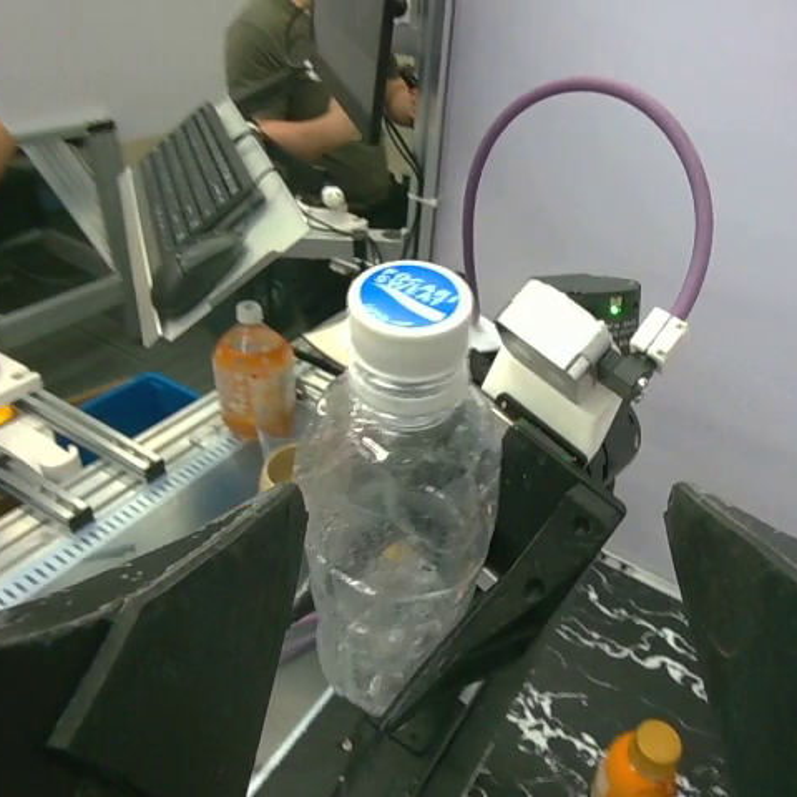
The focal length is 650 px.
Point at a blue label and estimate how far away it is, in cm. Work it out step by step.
Pixel: (409, 294)
Edge pixels: (361, 295), (459, 295)
Apparent span = 459 - 361 = 98 px
Physical span ≈ 2.3 cm
Depth = focal length · physical span / apparent span = 650 · 2.3 / 98 = 15.3 cm
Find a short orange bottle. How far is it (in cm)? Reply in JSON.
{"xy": [638, 767], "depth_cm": 55.9}
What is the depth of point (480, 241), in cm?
79.6
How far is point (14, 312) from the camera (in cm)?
199.3
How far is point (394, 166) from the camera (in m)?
1.69
